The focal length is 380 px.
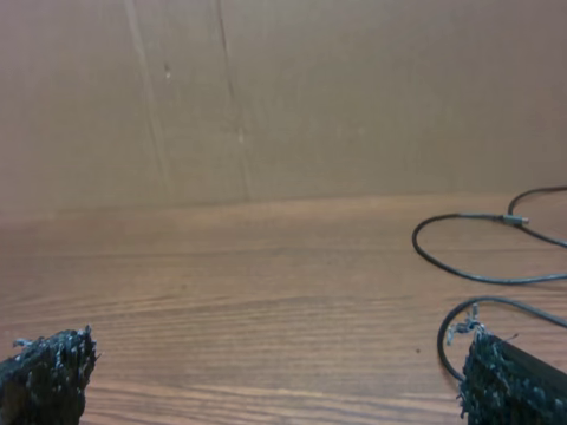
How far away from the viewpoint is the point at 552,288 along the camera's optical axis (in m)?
0.377

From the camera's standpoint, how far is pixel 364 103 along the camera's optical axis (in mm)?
565

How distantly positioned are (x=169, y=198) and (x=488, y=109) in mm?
530

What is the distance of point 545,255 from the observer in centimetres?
42.8

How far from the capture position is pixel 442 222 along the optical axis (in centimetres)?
52.0

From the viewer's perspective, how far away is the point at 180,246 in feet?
1.802

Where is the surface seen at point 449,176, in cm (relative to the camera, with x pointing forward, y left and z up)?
(59.1, -25.6, 5.6)

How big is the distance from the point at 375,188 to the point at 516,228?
208 millimetres

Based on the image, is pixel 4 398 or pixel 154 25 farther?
pixel 154 25

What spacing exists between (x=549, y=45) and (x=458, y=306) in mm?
381

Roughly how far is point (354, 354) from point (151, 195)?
48.8cm

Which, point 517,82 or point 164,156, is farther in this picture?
point 164,156

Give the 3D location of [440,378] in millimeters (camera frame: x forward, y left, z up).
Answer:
(301, -123, -131)

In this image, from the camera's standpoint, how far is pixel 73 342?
8.6cm

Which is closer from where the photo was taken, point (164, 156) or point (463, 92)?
point (463, 92)

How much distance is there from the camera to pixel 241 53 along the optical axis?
22.09 inches

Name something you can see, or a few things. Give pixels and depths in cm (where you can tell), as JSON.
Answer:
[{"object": "plain brown wall", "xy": [261, 96], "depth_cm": 58.4}, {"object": "cables", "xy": [510, 218]}]

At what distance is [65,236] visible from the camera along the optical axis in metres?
0.625
